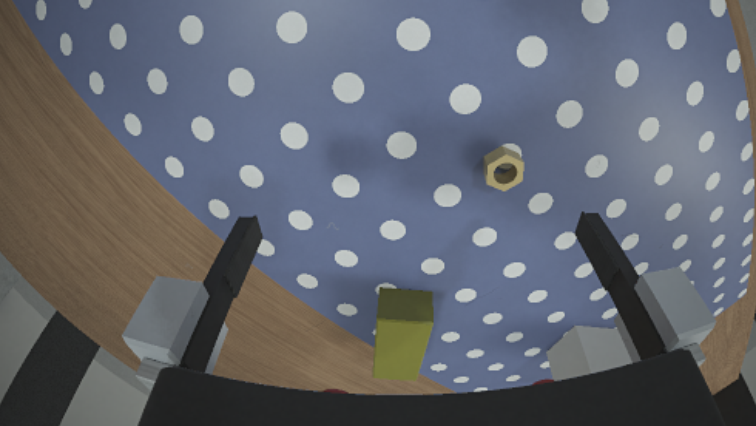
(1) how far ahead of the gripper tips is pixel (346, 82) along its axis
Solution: About 51 millimetres.
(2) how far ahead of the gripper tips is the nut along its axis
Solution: About 46 millimetres.
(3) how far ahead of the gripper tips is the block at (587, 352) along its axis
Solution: About 23 millimetres.
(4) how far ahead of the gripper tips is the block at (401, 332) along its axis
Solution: About 27 millimetres.
